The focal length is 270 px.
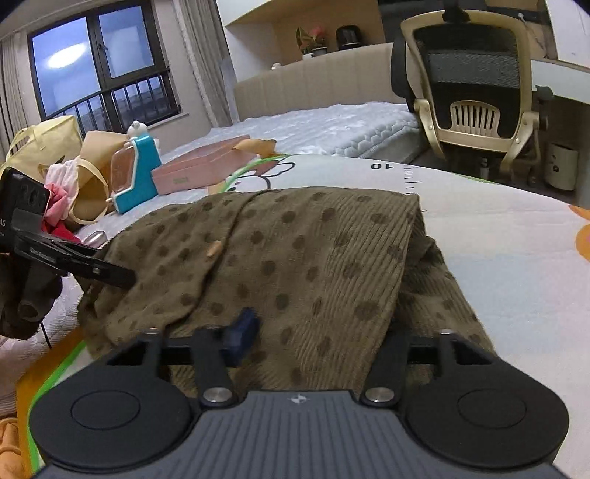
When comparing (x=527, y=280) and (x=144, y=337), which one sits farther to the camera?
(x=527, y=280)

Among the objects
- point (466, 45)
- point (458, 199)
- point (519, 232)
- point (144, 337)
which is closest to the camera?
point (144, 337)

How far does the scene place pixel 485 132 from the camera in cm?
71.9

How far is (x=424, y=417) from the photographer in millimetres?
48

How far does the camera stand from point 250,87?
5.743ft

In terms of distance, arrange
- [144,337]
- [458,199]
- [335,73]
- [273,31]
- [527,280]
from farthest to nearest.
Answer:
[273,31]
[335,73]
[458,199]
[527,280]
[144,337]

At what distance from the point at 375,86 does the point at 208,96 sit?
1890mm

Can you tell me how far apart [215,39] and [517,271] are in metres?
3.110

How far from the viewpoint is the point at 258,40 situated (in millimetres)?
1781

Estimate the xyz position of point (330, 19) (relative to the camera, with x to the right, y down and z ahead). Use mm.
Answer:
(227, -1707, 1471)

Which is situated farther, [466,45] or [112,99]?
[112,99]

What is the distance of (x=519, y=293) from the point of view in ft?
0.476

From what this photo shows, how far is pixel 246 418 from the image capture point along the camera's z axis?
50 mm

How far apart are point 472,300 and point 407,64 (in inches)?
39.13

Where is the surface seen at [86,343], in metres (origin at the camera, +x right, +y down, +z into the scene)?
(-0.214, 0.092, 0.203)

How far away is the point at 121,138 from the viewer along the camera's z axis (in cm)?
63.3

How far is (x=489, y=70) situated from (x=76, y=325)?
46.21 inches

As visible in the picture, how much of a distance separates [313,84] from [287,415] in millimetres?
1707

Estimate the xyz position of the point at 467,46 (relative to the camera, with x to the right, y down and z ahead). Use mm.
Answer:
(542, -664, 573)

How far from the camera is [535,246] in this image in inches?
6.60

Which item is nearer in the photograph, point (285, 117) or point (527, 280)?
point (527, 280)

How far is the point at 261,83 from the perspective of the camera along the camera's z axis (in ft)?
5.434
